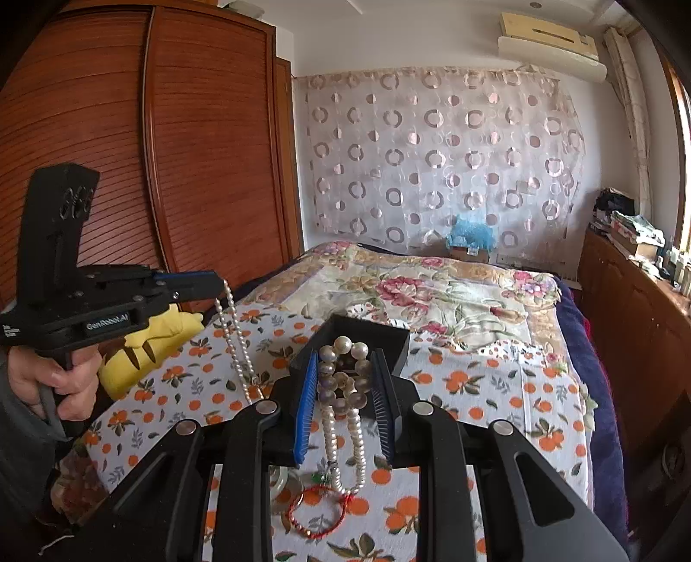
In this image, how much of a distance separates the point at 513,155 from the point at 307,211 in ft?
6.108

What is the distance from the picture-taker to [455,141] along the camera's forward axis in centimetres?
161.9

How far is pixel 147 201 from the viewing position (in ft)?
2.346

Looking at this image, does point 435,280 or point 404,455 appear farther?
point 435,280

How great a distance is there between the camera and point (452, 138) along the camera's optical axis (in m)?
1.618

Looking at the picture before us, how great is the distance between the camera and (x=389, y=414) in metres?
0.076

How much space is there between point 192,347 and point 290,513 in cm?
36.6

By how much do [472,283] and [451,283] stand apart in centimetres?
10.8

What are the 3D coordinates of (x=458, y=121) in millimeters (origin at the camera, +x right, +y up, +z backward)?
(836, 1251, -1531)

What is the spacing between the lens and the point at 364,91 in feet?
5.525

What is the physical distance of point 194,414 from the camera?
1.020 ft

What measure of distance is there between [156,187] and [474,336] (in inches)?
48.76

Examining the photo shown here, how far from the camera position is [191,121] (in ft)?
2.455

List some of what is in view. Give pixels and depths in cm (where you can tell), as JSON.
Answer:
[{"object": "red bracelet", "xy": [318, 515]}, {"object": "bed", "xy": [497, 389], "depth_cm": 32.1}, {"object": "bunched pearl necklace", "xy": [343, 376]}, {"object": "thinner pearl strand", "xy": [236, 342]}, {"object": "black box", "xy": [400, 346]}]

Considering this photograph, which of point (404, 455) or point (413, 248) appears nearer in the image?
point (404, 455)

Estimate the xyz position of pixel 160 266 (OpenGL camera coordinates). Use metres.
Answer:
(-0.694, 0.097, -0.831)

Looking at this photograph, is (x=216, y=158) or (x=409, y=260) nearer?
(x=216, y=158)

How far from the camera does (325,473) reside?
0.244 metres
